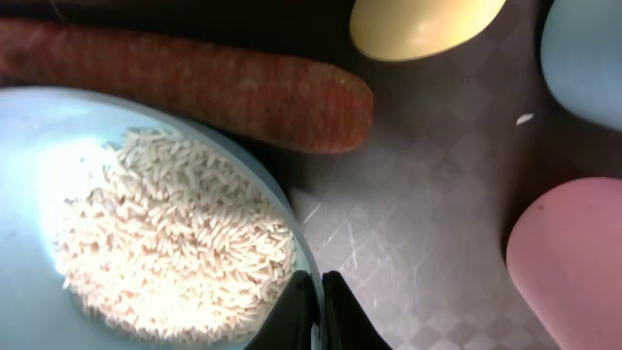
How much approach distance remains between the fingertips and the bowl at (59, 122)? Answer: 2.5 cm
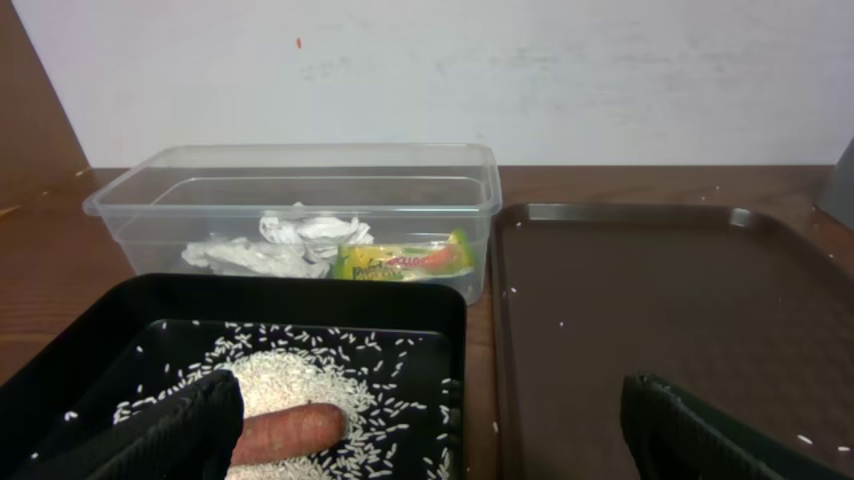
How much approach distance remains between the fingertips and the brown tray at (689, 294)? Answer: 24.2 cm
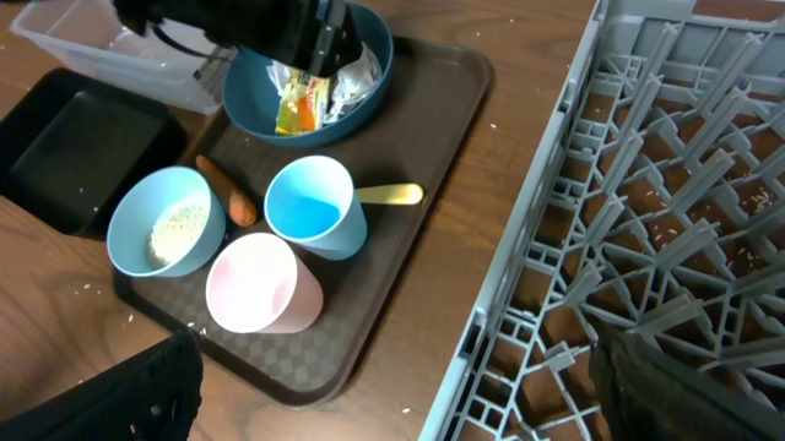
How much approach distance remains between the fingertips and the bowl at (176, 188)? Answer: 33.4 cm
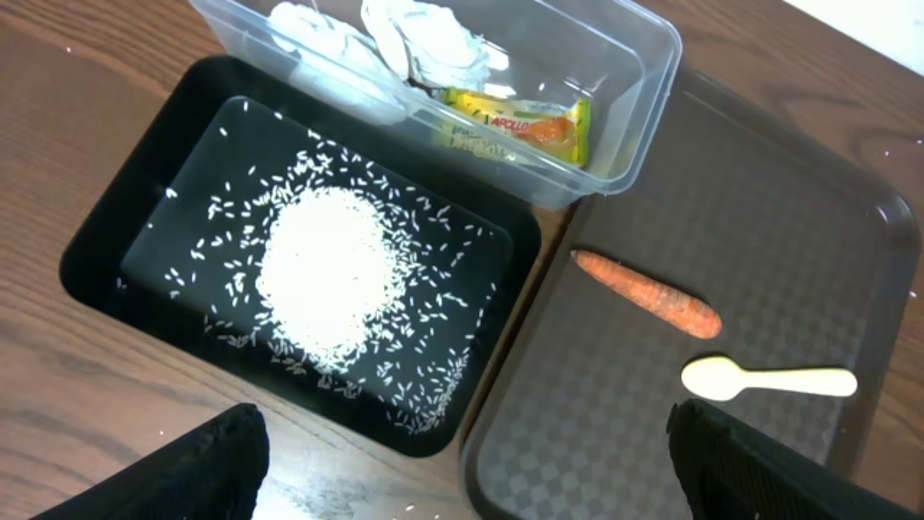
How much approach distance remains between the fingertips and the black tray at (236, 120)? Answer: 29.1 cm
